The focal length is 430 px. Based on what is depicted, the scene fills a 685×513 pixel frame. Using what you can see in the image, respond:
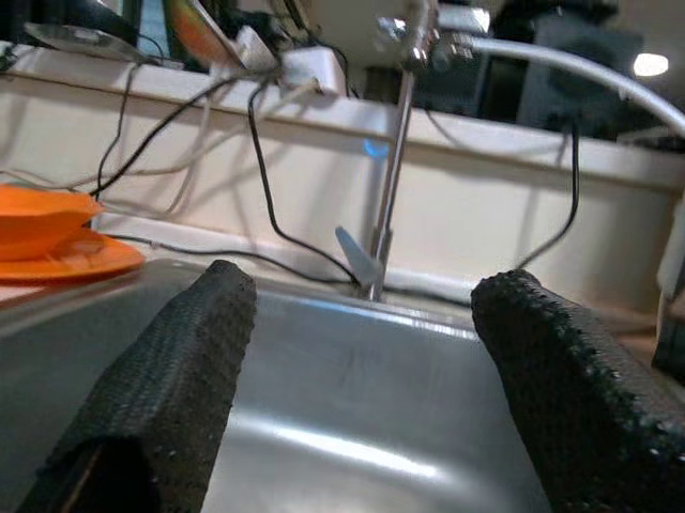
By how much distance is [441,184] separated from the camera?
544 millimetres

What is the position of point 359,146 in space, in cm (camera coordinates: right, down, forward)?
(2.3, -13.4, 55.1)

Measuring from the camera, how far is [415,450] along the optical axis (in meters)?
0.47

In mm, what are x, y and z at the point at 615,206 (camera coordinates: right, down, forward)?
(338, -54, 519)

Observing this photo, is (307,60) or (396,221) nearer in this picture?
(307,60)

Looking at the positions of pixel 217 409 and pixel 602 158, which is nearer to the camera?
pixel 217 409

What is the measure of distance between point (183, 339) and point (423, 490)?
1.532 feet

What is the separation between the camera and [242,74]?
1.760 ft

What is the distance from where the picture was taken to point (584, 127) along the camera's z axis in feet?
1.76

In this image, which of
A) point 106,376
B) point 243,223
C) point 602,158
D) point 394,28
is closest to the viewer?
point 106,376

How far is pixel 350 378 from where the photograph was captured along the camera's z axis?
48.3 cm

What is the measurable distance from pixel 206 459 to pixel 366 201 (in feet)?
1.66

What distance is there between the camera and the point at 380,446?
0.48 metres

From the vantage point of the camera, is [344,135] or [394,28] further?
[344,135]

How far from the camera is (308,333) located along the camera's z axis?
0.48 m

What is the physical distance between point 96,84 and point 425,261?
0.49 metres

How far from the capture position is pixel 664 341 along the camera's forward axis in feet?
1.36

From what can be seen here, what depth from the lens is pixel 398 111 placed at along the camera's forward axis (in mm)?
482

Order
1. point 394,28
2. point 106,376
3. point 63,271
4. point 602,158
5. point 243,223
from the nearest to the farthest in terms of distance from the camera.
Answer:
point 106,376, point 394,28, point 63,271, point 602,158, point 243,223

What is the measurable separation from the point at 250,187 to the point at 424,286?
0.883 ft

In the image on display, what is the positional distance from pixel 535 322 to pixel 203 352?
59 mm

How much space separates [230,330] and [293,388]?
0.43 m

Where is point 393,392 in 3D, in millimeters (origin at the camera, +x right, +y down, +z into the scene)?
(59, 161, 479)
